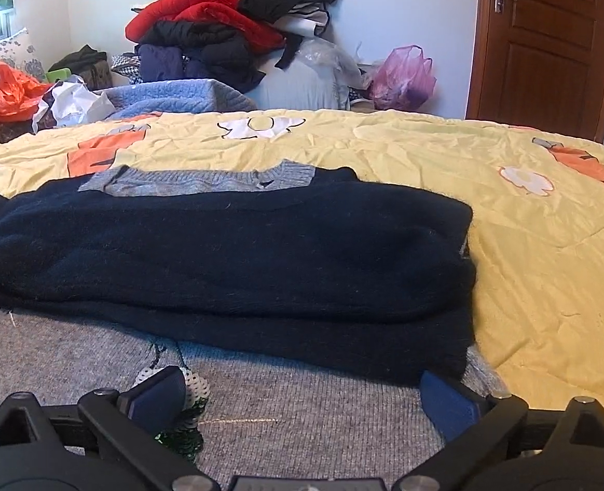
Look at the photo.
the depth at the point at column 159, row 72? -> About 132.4 cm
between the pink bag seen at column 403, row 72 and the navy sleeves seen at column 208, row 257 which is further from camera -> The pink bag
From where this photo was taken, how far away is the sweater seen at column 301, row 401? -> About 13.2 cm
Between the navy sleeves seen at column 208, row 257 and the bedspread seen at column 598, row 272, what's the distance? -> About 24.1 cm
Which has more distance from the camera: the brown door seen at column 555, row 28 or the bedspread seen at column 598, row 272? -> The brown door
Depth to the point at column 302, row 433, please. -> About 12.1 cm
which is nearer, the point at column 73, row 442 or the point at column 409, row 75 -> The point at column 73, row 442
